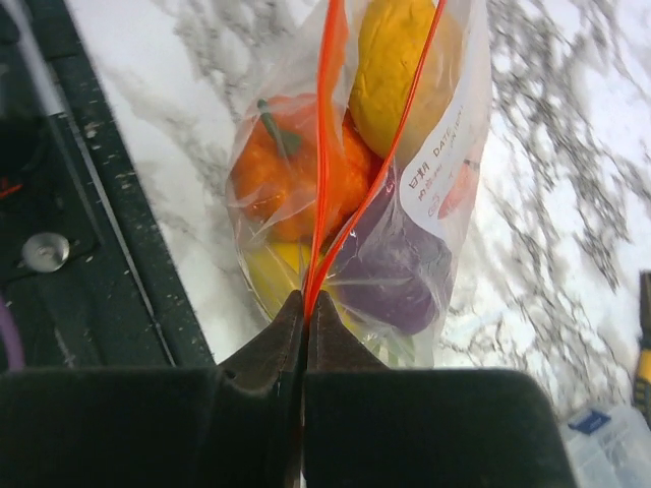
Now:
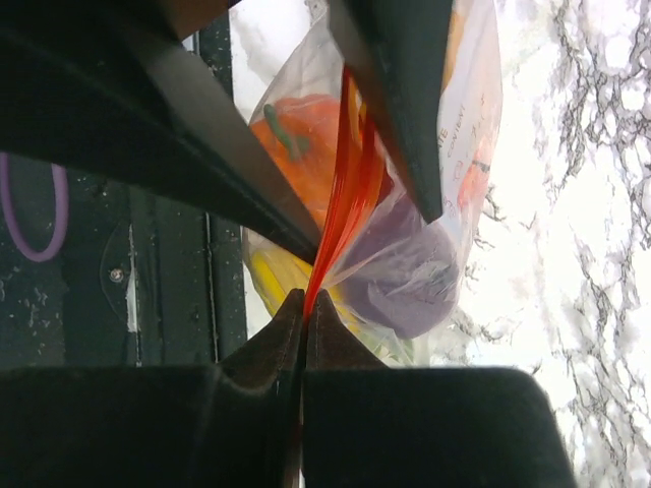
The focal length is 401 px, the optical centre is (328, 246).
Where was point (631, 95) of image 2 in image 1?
[499, 59]
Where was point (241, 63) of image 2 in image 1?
[125, 115]
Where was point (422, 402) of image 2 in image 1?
on the gripper
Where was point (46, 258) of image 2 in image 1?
out of view
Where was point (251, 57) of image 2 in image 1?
[134, 105]
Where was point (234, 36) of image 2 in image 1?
[106, 86]
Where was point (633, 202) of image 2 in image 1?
[529, 153]
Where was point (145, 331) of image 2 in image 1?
hidden
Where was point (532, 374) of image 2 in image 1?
[498, 330]
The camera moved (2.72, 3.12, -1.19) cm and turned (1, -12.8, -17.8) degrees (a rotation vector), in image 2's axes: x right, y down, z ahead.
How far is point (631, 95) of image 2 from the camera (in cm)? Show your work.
Same point in image 1: (499, 59)
Lens distortion: small
Corrected for the turn = (499, 59) rotated by (-1, 12.8, 17.8) degrees = (674, 125)
Disparity in x = 674 - 631 = 43 px
Pixels from centre = 674 - 328 = 346 px
Depth = (focal length * move right - pixels from centre * move ahead) / disparity = (401 * 2.72 - 346 * (-1.19)) / 43 = (1090.72 - (-411.74)) / 43 = 1502.46 / 43 = 34.9 cm
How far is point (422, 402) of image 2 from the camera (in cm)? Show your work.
Same point in image 1: it moves with the camera, so can't triangulate
Depth ~ 3.2 cm
